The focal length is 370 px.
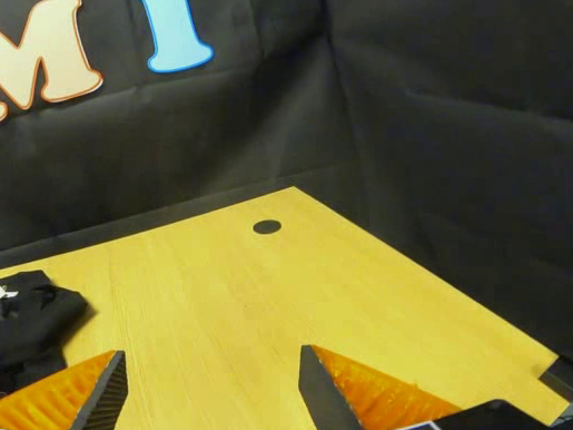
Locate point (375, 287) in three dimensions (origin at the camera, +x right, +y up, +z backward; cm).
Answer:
(12.3, -10.8, -47.7)

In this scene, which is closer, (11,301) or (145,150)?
(11,301)

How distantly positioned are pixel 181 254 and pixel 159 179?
340 mm

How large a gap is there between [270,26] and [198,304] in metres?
0.785

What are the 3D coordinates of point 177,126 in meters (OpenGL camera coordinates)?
(-0.253, 0.244, -0.830)

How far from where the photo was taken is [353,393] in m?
0.108

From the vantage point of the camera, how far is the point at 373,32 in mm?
823

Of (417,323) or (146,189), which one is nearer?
(417,323)

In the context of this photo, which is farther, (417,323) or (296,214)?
(296,214)

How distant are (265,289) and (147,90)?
0.592 m

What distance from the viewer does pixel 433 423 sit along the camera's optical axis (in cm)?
7.9

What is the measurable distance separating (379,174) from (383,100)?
23.6cm

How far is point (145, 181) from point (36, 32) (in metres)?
0.503

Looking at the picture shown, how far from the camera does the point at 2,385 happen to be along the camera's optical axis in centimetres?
29.2

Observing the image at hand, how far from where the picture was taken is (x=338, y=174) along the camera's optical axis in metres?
1.088

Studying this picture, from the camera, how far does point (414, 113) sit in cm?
84.9

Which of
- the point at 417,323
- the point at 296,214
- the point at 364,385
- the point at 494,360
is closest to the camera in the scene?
the point at 364,385

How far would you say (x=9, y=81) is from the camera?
0.603m

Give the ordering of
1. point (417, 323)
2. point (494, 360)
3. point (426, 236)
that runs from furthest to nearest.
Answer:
point (426, 236), point (417, 323), point (494, 360)

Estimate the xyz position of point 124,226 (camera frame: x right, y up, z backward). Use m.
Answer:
(-0.404, -0.032, -0.857)

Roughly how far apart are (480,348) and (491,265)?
21.22 inches

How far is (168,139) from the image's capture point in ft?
2.730

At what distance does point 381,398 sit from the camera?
0.104m
